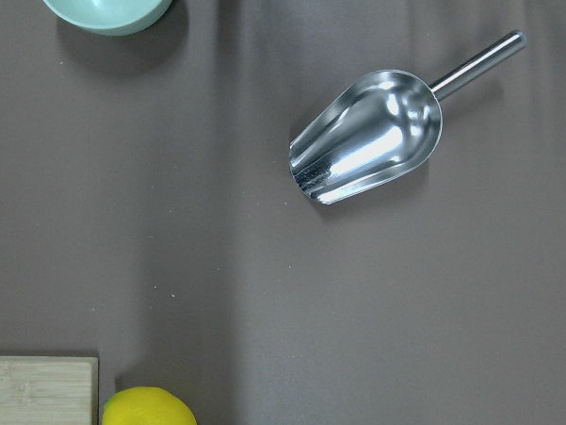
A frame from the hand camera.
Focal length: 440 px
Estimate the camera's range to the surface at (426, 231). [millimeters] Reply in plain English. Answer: The camera is 431 mm from the surface at (426, 231).
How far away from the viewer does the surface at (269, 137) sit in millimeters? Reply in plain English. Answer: The surface at (269, 137) sits about 438 mm away.
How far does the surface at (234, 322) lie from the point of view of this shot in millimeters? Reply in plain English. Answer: Its depth is about 430 mm.
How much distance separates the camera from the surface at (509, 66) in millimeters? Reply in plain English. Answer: Estimated at 437 mm.
